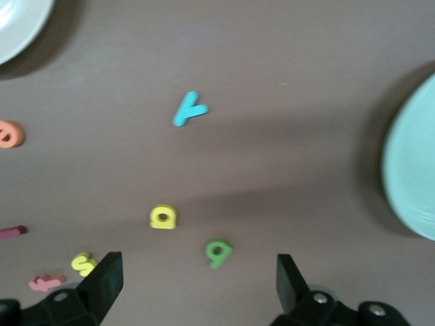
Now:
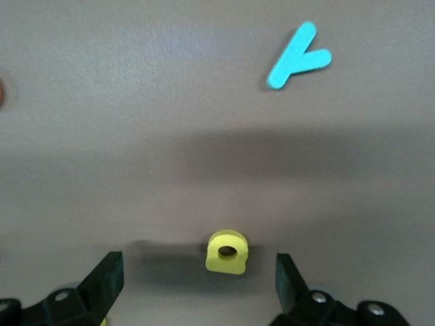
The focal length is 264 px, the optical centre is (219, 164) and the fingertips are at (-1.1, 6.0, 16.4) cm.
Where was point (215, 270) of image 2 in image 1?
[157, 227]
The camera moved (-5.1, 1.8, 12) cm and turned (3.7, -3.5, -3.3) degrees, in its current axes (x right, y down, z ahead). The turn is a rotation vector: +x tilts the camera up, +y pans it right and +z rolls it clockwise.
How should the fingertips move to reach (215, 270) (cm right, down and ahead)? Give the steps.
Match in image 1: (157, 227)
Lens distortion: small
Corrected for the turn = (157, 227) rotated by (-3.7, 3.5, 3.3) degrees = (169, 241)
Parallax in x = 169 - 215 = -46 px
Pixels from centre = 169 - 219 = -50 px
Depth = (focal length * move right - pixels from centre * move ahead) / parallax = (264 * (-5.1) - (-50) * 12) / (-46) = (-1346.4 - (-600)) / (-46) = -746.4 / (-46) = 16.2 cm
Right of the camera = (x - centre x) * depth / focal length = (215 - 219) * 16.2 / 264 = -0.2 cm
Down from the camera = (y - centre y) * depth / focal length = (270 - 164) * 16.2 / 264 = 6.5 cm
From the fingertips = (right, down, depth) - fingertips = (-0.2, 6.5, 16.2) - (-1.1, 6.0, 16.4) = (0.9, 0.5, -0.2) cm
Between the fingers? yes
